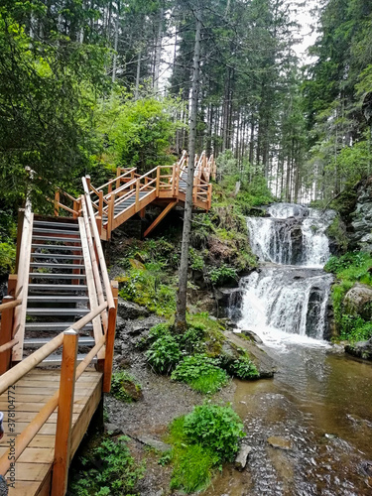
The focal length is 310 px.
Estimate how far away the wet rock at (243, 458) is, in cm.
417.6
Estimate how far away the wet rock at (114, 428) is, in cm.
424.2
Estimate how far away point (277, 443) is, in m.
4.688
